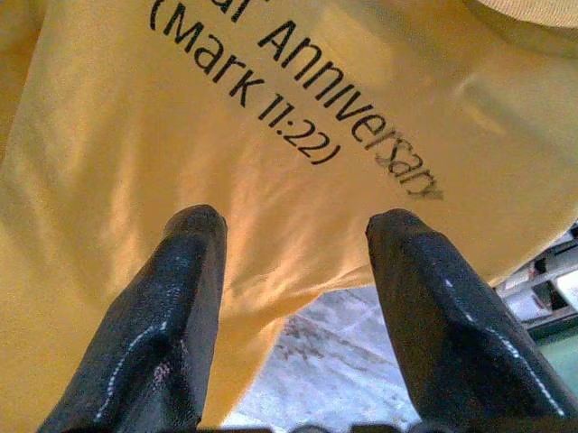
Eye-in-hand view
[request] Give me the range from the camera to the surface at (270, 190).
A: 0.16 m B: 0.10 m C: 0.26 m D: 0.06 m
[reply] C
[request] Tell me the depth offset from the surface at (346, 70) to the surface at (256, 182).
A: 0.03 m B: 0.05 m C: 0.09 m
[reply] B
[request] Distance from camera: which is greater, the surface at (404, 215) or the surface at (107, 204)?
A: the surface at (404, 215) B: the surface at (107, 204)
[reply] B
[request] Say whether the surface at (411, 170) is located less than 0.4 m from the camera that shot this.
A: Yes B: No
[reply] A
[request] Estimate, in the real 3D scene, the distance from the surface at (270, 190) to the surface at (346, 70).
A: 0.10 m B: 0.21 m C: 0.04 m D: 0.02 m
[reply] A
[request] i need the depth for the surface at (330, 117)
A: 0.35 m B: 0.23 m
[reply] B
